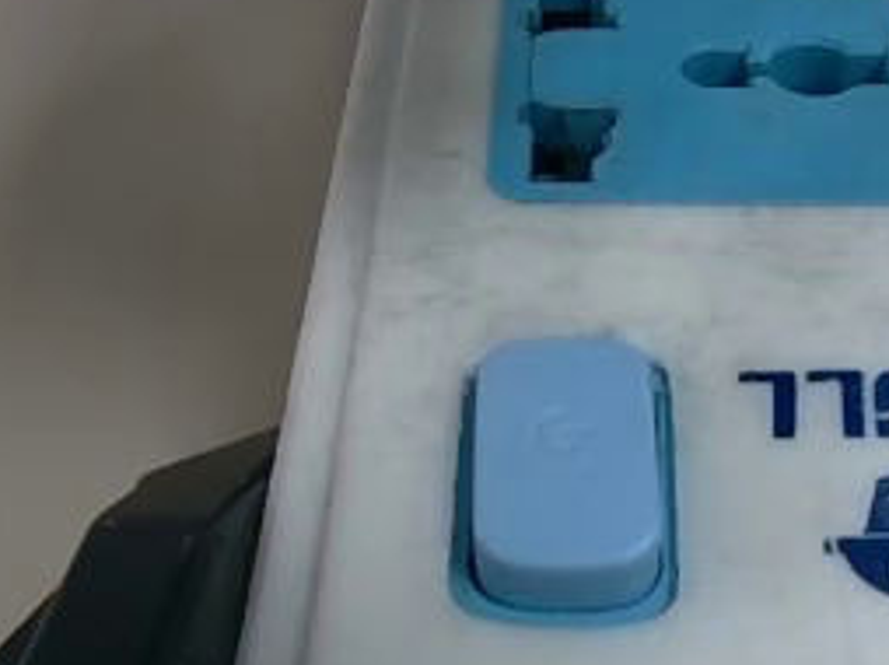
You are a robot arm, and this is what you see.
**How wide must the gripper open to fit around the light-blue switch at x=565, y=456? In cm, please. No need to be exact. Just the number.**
1

